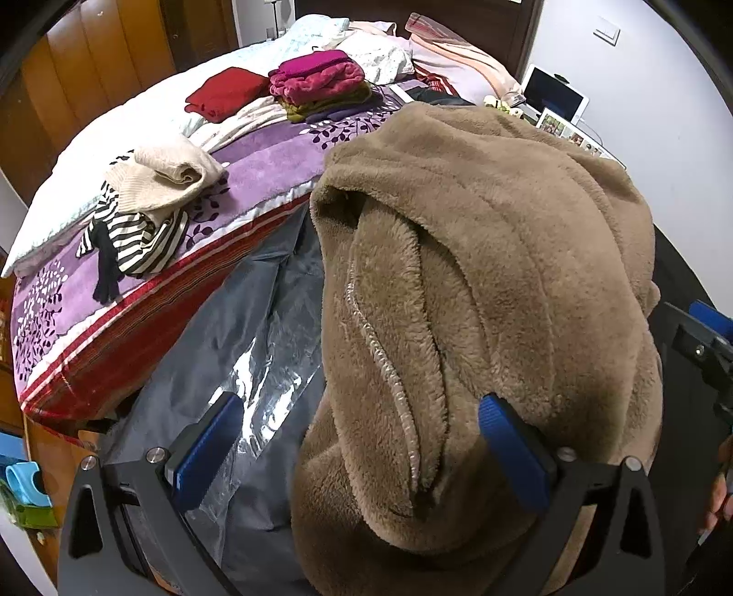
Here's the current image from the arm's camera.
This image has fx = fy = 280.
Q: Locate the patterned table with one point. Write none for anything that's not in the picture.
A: none
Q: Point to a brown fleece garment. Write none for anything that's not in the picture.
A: column 481, row 275
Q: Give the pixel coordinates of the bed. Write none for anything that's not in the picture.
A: column 257, row 174
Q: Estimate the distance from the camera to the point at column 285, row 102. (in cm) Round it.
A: Its depth is about 67 cm.
